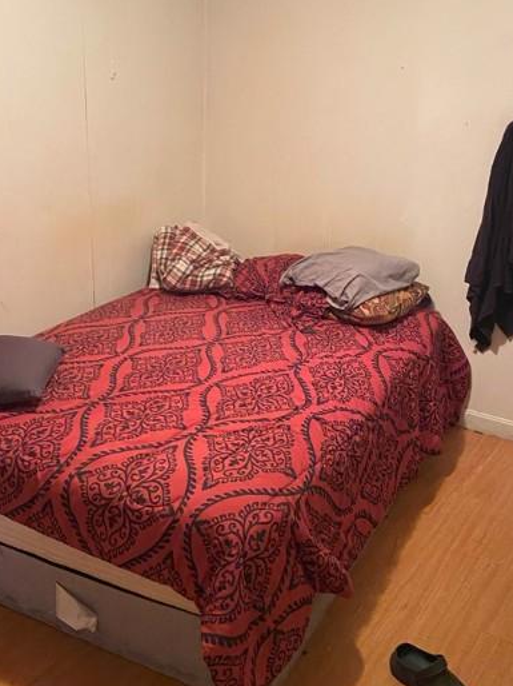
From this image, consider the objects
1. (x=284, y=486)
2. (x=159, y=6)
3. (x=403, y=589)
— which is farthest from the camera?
(x=159, y=6)

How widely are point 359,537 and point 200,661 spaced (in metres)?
0.61

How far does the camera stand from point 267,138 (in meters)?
3.69

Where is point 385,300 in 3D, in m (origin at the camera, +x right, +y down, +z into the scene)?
(0.53, -0.17, 3.15)

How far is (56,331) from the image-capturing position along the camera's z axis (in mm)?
3100

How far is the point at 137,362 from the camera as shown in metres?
2.78

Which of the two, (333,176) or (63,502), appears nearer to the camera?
(63,502)

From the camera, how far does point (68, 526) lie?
6.99 feet

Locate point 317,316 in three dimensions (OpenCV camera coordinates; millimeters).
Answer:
(255, -110, 3201)

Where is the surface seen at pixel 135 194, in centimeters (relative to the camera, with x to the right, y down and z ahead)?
(-56, -69, 355)

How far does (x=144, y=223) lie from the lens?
3.65 meters

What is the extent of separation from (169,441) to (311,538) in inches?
19.4

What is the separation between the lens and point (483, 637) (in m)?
2.39

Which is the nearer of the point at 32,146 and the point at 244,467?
the point at 244,467

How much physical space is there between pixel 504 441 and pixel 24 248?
2.24 metres

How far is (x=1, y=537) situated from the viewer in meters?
2.34

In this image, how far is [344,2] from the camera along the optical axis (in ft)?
10.9

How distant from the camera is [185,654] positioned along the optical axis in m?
2.19

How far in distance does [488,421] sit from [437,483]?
20.9 inches

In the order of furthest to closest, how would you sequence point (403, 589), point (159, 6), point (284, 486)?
point (159, 6), point (403, 589), point (284, 486)

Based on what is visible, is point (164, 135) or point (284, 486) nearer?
point (284, 486)

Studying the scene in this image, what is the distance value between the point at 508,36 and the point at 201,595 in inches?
94.9

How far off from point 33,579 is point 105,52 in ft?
6.95
